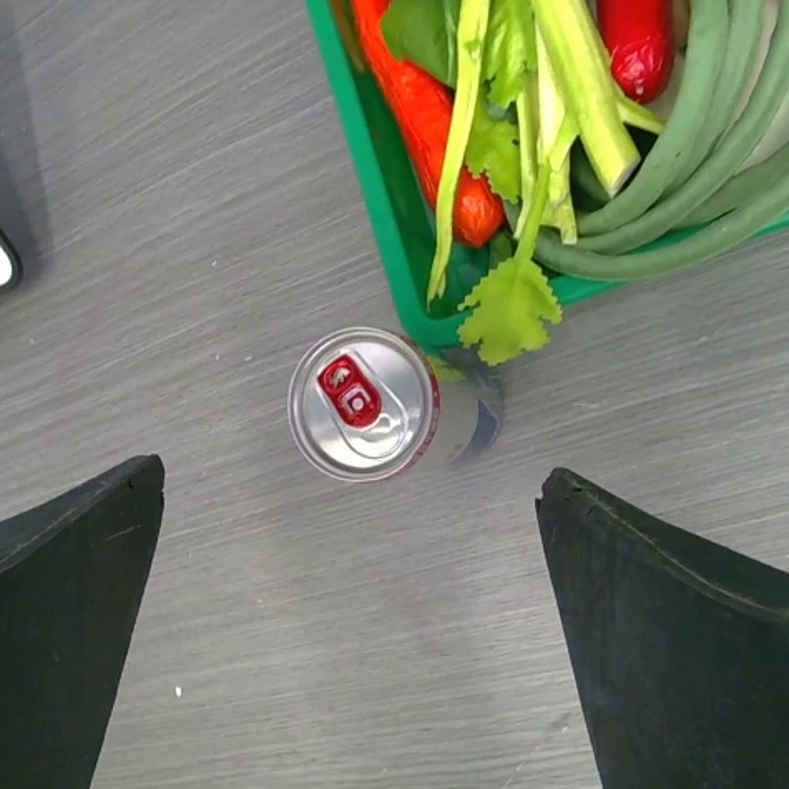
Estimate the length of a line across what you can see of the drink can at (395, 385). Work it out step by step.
True span ≈ 4.5 cm
Opposite edges: (395, 334), (395, 474)
Span in the image = 474 − 334 = 140 px
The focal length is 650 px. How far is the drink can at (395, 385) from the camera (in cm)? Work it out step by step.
Distance = focal length × true span / span in the image = 650 × 4.5 / 140 = 20.9 cm
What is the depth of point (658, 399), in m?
0.303
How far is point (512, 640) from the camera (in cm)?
32.2
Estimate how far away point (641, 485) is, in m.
0.304
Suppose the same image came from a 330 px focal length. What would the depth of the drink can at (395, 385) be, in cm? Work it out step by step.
Distance = focal length × true span / span in the image = 330 × 4.5 / 140 = 10.6 cm
